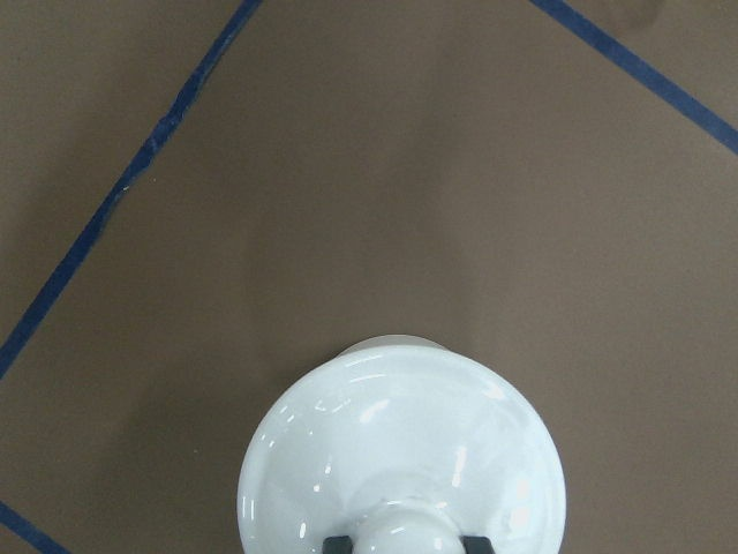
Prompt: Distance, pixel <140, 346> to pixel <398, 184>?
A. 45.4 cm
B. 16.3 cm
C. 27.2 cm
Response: B

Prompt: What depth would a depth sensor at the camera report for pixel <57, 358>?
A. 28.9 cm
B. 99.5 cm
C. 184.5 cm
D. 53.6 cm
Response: A

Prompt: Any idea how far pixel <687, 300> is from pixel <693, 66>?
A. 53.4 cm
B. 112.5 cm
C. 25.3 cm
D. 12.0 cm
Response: D

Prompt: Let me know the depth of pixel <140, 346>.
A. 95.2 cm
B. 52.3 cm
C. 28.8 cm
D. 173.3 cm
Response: C

